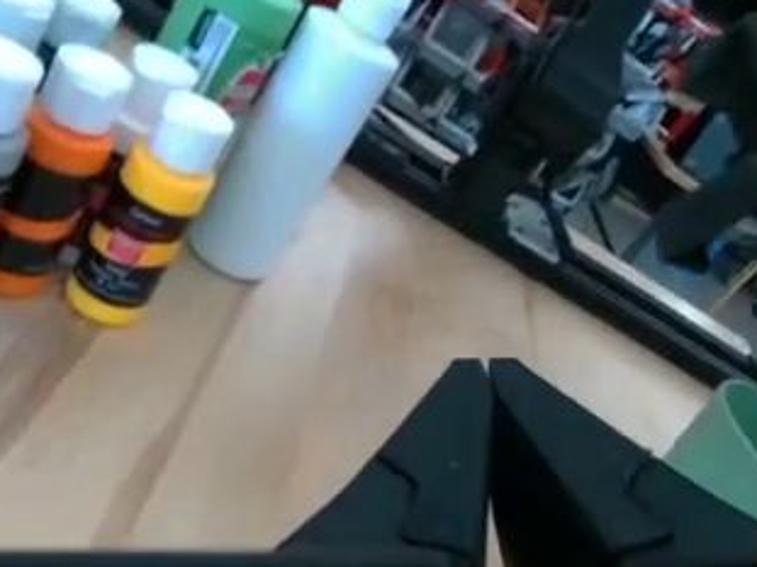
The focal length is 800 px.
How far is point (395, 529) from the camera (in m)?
0.062
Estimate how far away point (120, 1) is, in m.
0.575
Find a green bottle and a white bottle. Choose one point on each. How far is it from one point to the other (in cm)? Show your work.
Green bottle: at (237, 10), depth ≈ 33.3 cm
White bottle: at (339, 66), depth ≈ 35.4 cm
Difference across the image ≈ 4.5 cm
Depth difference = 35.4 - 33.3 = 2.1 cm
Straight-line distance = √(difference across the image² + depth difference²) = √(4.5² + 2.1²) = 5.0 cm
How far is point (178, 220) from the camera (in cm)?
30.7
